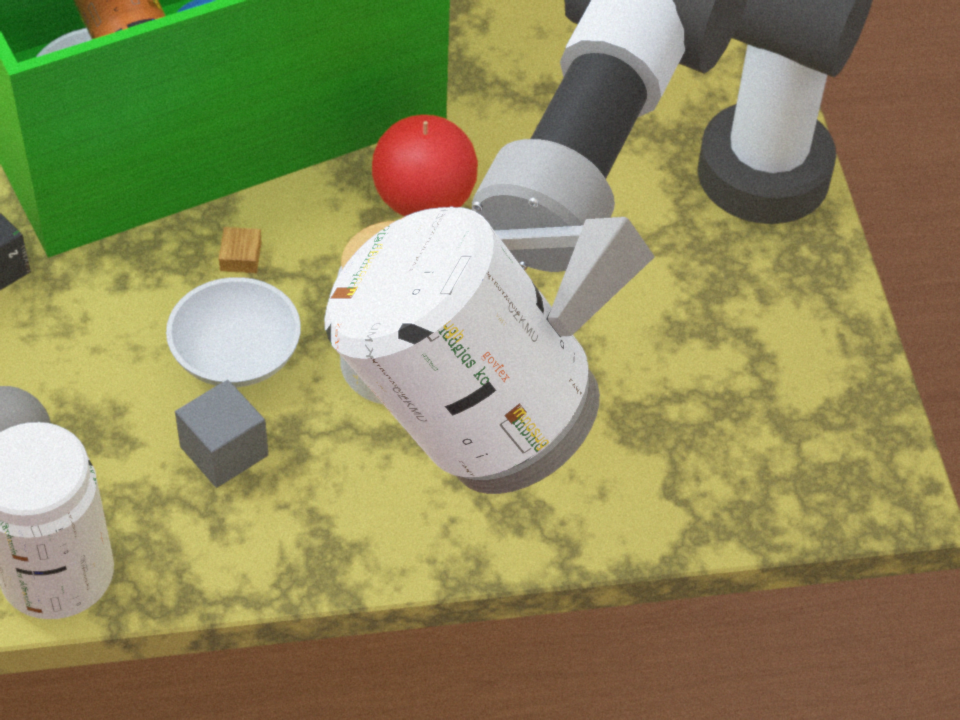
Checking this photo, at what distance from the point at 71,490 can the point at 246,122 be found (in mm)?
343

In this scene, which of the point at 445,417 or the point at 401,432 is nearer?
the point at 445,417

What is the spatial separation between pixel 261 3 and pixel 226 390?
0.247m

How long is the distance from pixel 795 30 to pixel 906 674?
85.7 cm

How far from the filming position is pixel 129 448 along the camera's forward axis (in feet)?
4.161

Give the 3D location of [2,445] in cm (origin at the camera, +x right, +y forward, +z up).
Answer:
(-26.6, 112.8, -4.8)

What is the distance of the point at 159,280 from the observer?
135.2 centimetres

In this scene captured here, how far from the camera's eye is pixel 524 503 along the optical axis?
125.3 cm

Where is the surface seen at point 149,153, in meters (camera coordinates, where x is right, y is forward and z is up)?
(-0.217, 1.333, 0.136)

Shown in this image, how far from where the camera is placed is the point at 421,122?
135.9 centimetres

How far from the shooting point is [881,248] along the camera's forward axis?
225.7 cm

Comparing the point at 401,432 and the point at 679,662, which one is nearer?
the point at 401,432

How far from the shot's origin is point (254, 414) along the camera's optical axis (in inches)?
48.76

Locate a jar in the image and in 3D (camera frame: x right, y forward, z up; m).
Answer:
[463, 350], at (-0.007, 0.873, 0.004)

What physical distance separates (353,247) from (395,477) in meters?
0.146

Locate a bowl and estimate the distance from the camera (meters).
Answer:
[233, 331], 1.323 meters

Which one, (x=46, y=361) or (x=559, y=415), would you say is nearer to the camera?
(x=559, y=415)

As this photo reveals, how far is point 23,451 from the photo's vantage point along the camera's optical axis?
1.126 meters

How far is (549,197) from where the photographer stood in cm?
93.7
